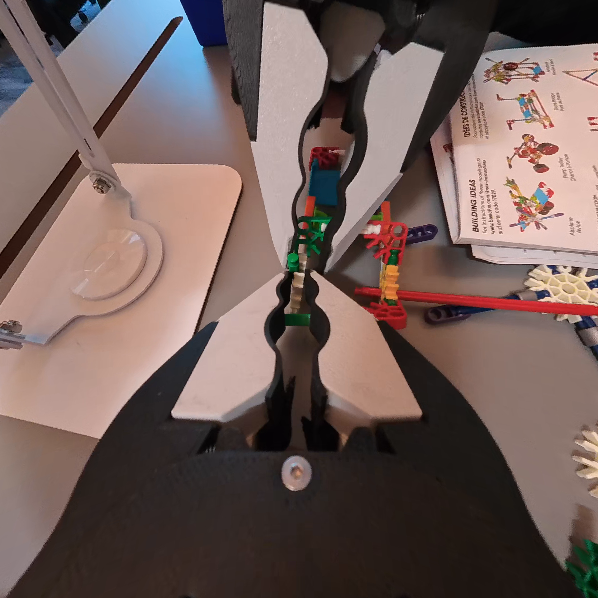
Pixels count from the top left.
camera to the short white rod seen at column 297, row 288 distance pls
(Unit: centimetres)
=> ~13.8cm.
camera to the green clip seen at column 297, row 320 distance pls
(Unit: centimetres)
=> ~12.7cm.
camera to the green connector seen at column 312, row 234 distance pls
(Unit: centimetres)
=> ~14.4cm.
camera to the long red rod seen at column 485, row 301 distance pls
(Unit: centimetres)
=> ~14.3cm.
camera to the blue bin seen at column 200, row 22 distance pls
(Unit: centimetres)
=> ~30.4cm.
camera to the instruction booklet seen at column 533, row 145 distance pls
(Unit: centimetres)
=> ~16.7cm.
